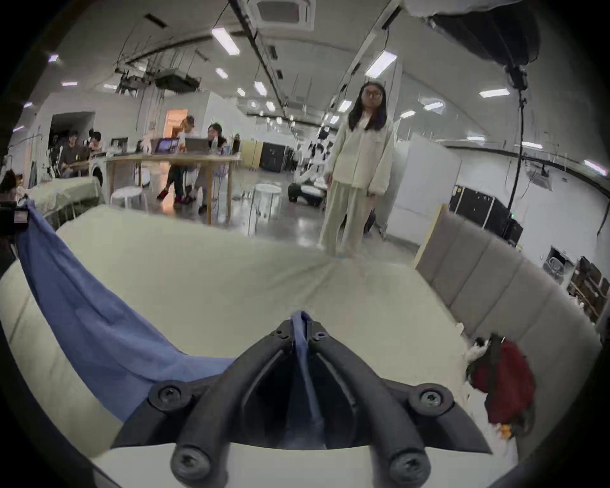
Estimate depth: point column 425, row 145. (in cm) A rough figure will do. Leave out the unit.
Answer: 205
Could you estimate how far point column 391, row 242 is from the camera? (in cm) A rough figure will do. Leave out the unit.
Answer: 267
What's the as-the-crow-flies distance from point column 391, row 242 to point column 355, row 162? (in cm) A rough figure will do. Leave out the unit.
Answer: 193
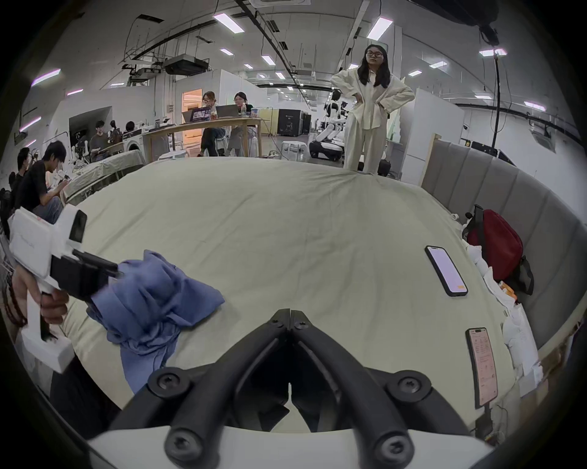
Estimate depth: point column 364, row 324. (in cm) A rough figure will do. Leave out the unit.
Answer: 22
Could you estimate how far point column 192, row 127 is from the camera? (in cm) A rough figure will do. Leave out the unit.
Answer: 153
What's the as-the-crow-flies distance from point column 243, row 94 to point column 411, row 127? (in cm) A rough figure will do. Leave out the unit.
Answer: 263
